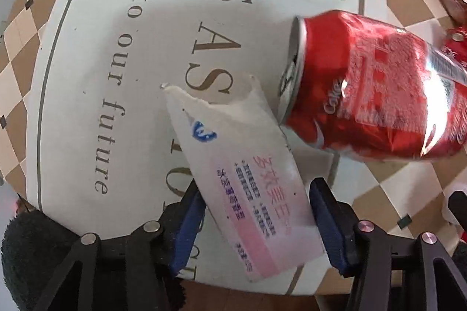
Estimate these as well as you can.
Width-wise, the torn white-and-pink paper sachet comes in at 49mm.
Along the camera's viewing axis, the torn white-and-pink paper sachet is 109mm out.
